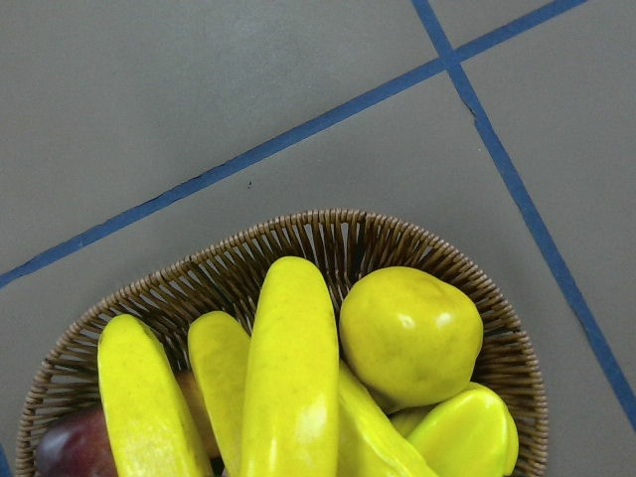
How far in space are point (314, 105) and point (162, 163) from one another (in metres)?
0.115

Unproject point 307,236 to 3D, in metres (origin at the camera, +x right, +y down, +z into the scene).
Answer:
(-0.007, -0.001, 0.277)

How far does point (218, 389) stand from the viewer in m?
0.231

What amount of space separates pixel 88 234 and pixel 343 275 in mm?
185

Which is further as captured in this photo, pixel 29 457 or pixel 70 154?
pixel 70 154

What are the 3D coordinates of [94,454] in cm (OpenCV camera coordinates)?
(-12.2, 11.8, 24.9)

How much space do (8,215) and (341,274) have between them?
24.9cm

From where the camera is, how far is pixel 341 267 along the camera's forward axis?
0.295 meters

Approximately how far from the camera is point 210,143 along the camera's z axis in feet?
1.062

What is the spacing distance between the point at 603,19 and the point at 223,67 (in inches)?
10.18

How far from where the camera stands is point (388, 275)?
246 mm

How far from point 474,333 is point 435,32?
0.674 ft

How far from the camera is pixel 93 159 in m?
0.332

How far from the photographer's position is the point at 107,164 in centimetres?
33.1

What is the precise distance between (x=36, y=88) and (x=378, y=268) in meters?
0.285

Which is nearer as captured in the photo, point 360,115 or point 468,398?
point 468,398

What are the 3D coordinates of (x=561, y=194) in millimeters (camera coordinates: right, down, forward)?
(157, -28, 297)

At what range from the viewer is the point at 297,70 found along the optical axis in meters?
0.321

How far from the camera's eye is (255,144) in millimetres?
320

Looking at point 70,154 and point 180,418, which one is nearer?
point 180,418

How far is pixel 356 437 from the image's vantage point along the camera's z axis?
20.7 cm

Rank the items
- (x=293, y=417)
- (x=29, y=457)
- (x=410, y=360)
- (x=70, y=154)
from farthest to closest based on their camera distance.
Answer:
1. (x=70, y=154)
2. (x=29, y=457)
3. (x=410, y=360)
4. (x=293, y=417)

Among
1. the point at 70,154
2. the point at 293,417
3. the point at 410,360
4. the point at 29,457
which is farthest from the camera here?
the point at 70,154
